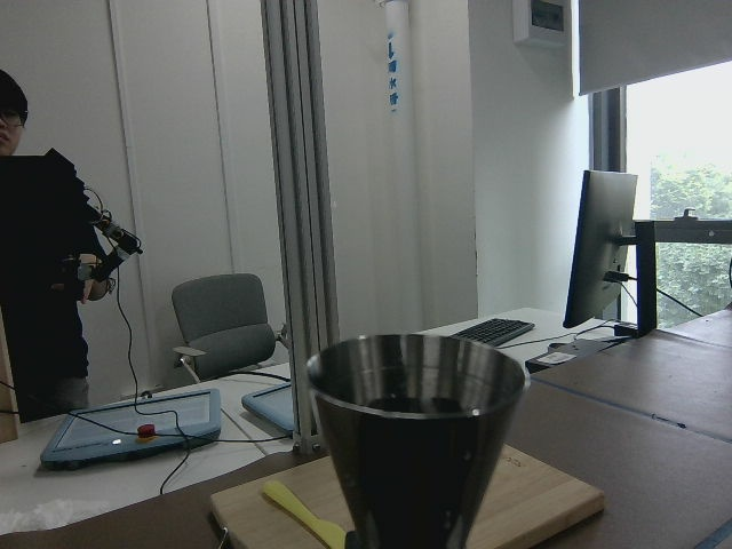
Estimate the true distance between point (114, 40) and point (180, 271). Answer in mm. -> 1007 millimetres.
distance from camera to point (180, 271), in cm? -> 243.7 centimetres.
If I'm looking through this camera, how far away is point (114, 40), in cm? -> 221.2 centimetres.
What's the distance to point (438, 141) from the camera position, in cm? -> 257.0 centimetres.
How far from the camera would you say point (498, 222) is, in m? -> 2.571 metres.
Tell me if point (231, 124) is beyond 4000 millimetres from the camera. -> No.
